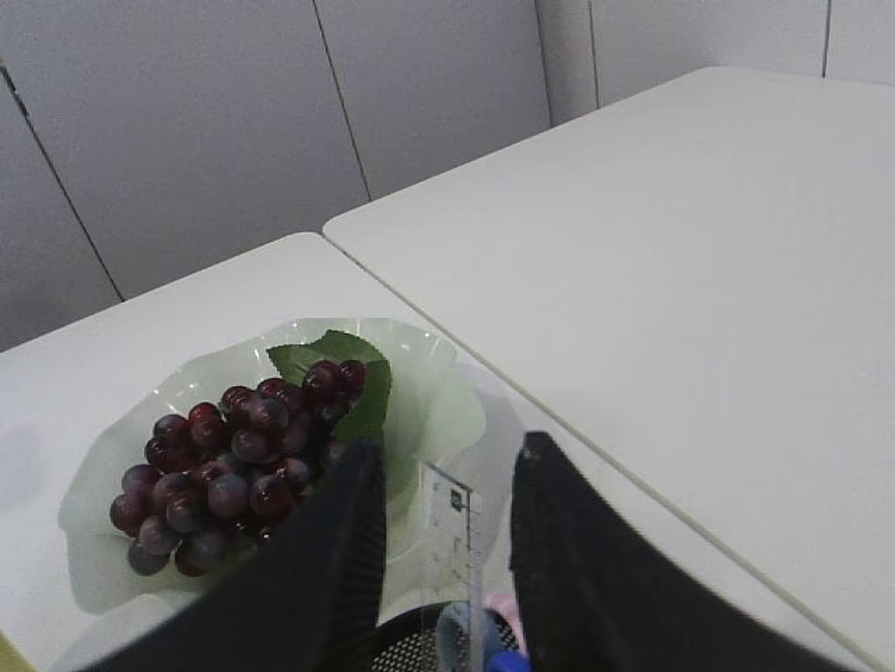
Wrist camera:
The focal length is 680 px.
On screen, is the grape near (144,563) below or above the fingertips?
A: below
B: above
A

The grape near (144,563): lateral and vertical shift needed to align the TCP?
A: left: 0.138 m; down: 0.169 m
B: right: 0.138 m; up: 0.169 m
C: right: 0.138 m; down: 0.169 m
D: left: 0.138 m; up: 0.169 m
A

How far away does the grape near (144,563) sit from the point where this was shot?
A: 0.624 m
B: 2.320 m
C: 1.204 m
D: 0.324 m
D

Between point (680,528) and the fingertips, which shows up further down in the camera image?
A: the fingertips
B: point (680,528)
B

